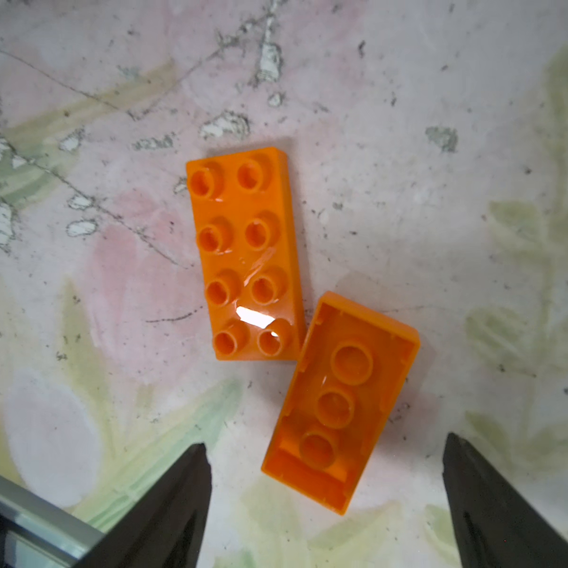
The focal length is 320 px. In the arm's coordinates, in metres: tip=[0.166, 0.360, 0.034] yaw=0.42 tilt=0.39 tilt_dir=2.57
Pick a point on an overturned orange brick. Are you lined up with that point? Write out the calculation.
Overturned orange brick: pixel (342, 403)
Where the gripper would land: (333, 438)
Offset right in the picture ≈ 0.003 m
Offset up in the picture ≈ 0.011 m
Picture right, in the arm's axes = (cos(yaw), sin(yaw)) = (cos(0.42), sin(0.42)) = (0.913, 0.408)
Picture up, in the arm's axes = (-sin(yaw), cos(yaw)) = (-0.408, 0.913)
Move = offset right × picture right + offset up × picture up = 0.003 × (0.913, 0.408) + 0.011 × (-0.408, 0.913) = (-0.002, 0.011) m
New position = tip + move = (0.166, 0.360) + (-0.002, 0.011) = (0.164, 0.371) m
Length of the move = √((-0.002)² + 0.011²) = 0.011 m
Lined up (within 0.02 m)? 0.011 < 0.02, so yes
